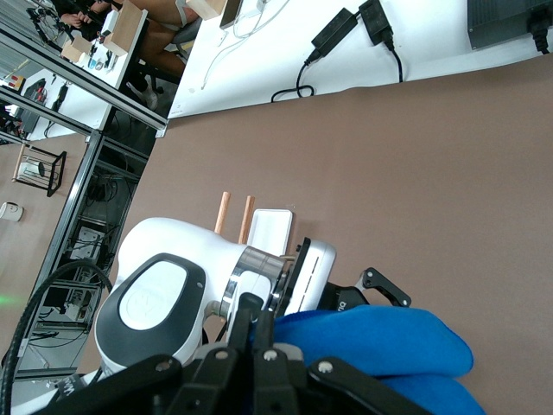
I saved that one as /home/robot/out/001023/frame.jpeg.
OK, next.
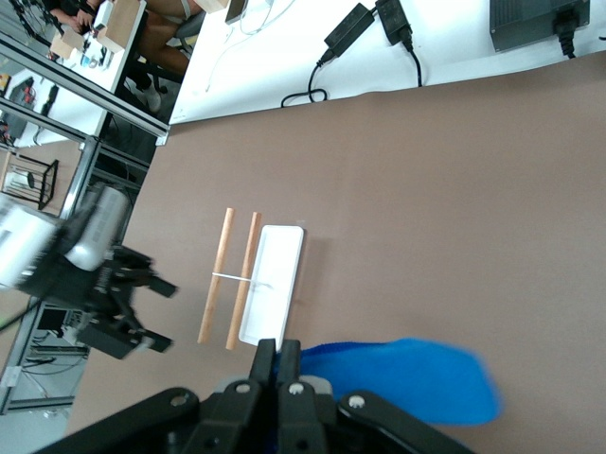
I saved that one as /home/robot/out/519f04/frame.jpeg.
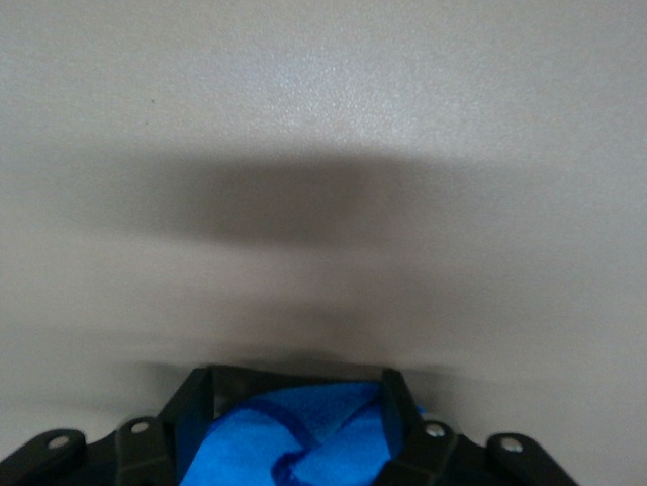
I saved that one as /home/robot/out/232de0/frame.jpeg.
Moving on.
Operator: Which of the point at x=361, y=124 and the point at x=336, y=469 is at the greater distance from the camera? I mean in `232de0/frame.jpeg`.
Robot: The point at x=336, y=469, it's more distant.
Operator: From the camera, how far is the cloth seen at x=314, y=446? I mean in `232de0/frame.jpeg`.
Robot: I'd say 15.1 cm.
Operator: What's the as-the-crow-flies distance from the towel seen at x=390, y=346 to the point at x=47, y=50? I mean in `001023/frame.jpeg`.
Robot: That's roughly 115.7 cm.
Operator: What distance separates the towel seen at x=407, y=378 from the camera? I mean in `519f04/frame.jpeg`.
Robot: Maybe 16.1 cm.
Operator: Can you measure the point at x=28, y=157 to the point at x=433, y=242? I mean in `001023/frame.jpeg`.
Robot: ~223.1 cm
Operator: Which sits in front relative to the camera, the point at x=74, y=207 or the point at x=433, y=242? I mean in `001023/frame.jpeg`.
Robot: The point at x=433, y=242 is nearer.
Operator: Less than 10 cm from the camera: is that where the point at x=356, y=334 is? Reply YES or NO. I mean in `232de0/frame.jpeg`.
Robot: NO
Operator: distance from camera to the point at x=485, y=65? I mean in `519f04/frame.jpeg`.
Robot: About 60.2 cm from the camera.
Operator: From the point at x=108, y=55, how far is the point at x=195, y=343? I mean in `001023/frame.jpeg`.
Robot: Approximately 240.2 cm.
